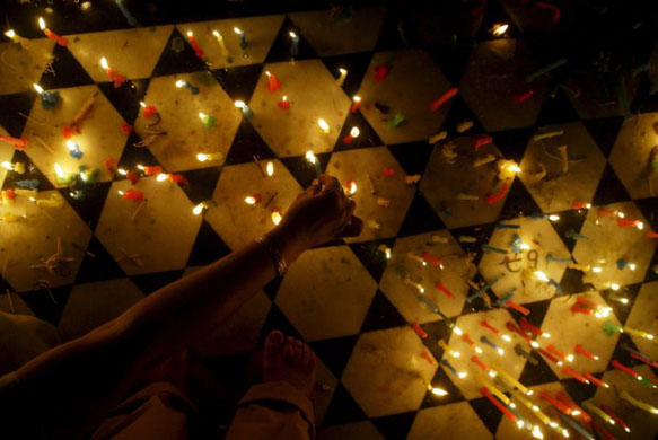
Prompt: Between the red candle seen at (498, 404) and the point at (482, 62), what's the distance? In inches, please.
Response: approximately 20.3 inches

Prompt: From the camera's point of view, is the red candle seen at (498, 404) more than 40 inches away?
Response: no

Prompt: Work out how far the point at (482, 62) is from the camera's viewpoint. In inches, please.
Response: approximately 26.4 inches

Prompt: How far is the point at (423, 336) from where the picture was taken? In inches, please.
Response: approximately 26.2 inches

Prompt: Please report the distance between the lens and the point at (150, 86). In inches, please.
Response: approximately 25.0 inches

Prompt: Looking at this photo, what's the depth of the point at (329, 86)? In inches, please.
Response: approximately 25.8 inches

